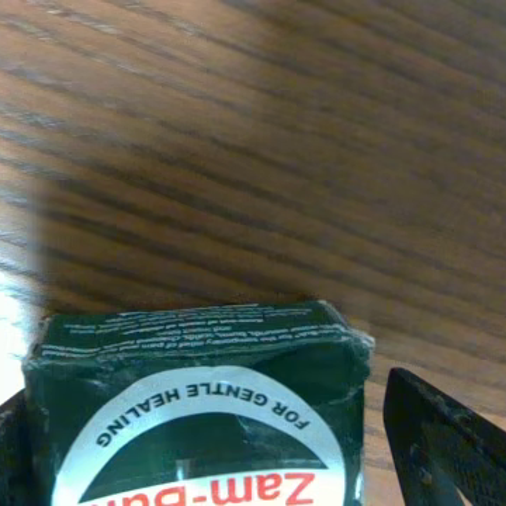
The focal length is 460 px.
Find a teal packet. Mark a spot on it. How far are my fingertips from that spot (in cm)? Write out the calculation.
Where the fingertips would meet: pixel (201, 418), depth ≈ 9.5 cm
Teal packet: pixel (196, 402), depth ≈ 7.6 cm
Forward = object depth − fingertip depth = 7.6 − 9.5 = -1.9 cm
Right of the fingertips ≈ -0.1 cm
Down from the fingertips ≈ -0.9 cm
Straight-line distance = √(forward² + right² + down²) = √((-1.9)² + (-0.1)² + (-0.9)²) = 2.1 cm
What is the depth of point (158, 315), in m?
0.097
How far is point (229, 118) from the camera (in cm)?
9.7
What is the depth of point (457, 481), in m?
0.068
